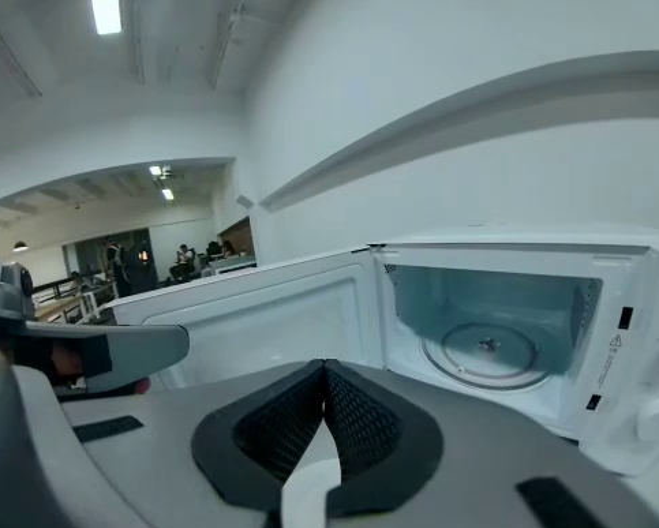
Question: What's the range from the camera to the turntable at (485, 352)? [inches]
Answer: Looks like 11.8 in.

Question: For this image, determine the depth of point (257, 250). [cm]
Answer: Roughly 265.6 cm.

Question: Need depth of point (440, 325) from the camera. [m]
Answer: The depth is 0.420 m.

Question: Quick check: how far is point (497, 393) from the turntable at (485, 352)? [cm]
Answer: approx 9.9 cm

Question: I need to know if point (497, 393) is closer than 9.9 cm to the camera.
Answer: No.

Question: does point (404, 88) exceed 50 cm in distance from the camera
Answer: Yes.

